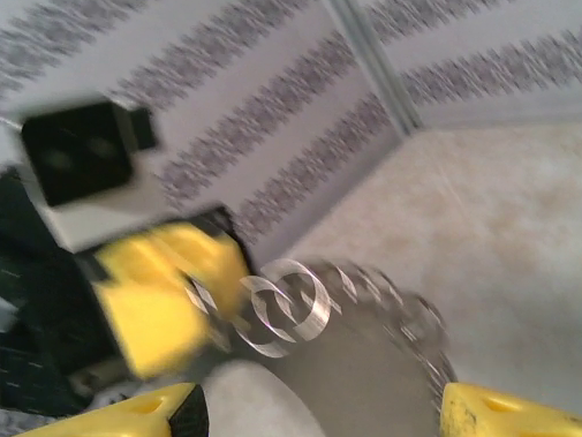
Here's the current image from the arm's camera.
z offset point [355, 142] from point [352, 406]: 28.7 in
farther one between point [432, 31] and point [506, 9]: point [432, 31]
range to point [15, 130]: 7.2 in
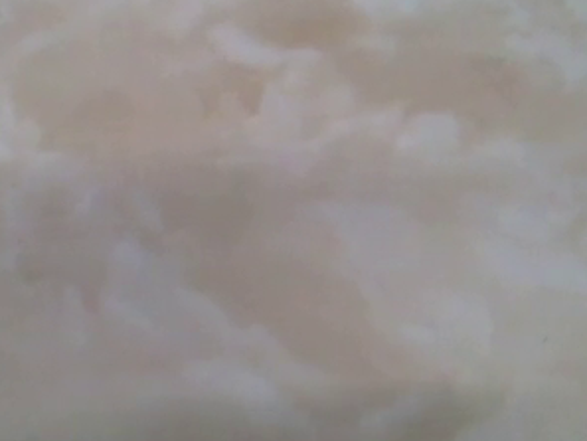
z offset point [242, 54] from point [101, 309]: 2.5 in
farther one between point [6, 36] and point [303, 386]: point [6, 36]
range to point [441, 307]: 7.2 in
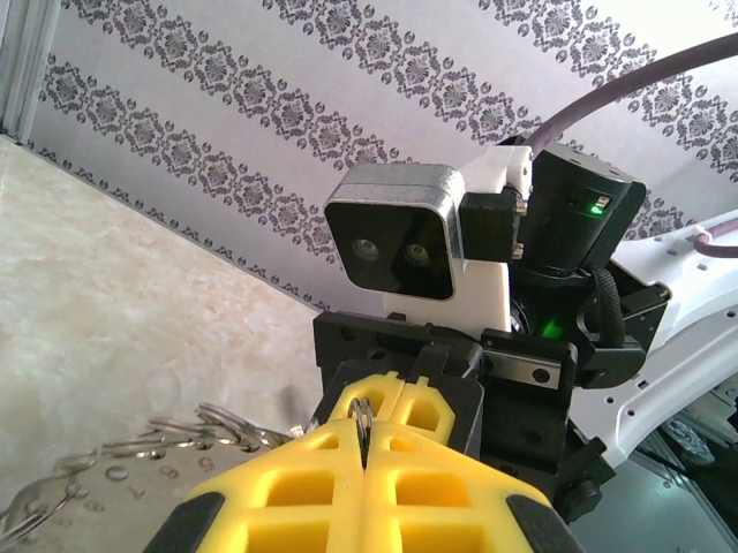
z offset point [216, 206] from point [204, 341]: 8.6 in
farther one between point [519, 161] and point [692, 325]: point [692, 325]
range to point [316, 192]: 26.4 in
